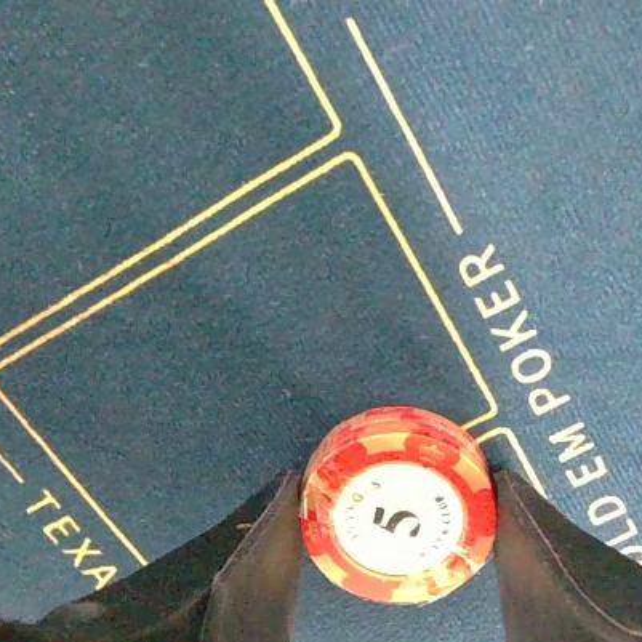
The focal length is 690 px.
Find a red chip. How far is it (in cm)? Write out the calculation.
Location: (397, 495)
Endpoints: (399, 407), (399, 602)
Span in pixels = 602 − 407 = 195 px
Physical span ≈ 4.0 cm
Depth = focal length × physical span ÷ span in pixels = 690 × 4.0 ÷ 195 = 14.2 cm
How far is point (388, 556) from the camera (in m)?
0.14
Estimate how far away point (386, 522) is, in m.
0.14
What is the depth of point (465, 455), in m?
0.13
